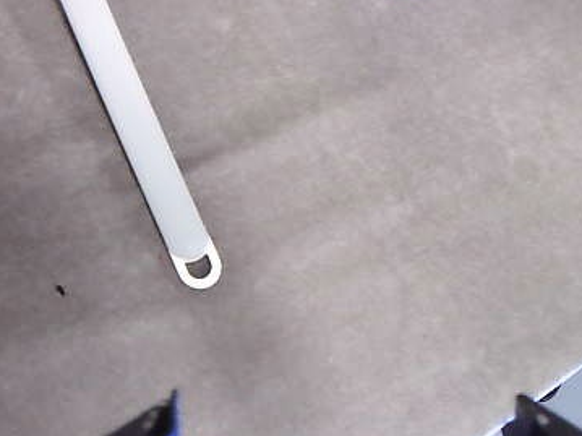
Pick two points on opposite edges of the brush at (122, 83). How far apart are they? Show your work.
Actual size ≈ 1.9 cm
Edge pixels: (98, 94), (139, 76)
Size in the image = √((139 − 98)² + (94 − 76)²) = 45 px
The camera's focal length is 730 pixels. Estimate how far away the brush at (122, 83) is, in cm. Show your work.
Distance from the camera = focal length × actual size / size in the image = 730 × 1.9 / 45 = 30.8 cm
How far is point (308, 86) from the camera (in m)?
0.38
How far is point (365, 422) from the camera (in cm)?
33.1
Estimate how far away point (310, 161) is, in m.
0.36
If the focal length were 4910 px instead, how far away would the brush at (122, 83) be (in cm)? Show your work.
Distance from the camera = focal length × actual size / size in the image = 4910 × 1.9 / 45 = 207.3 cm
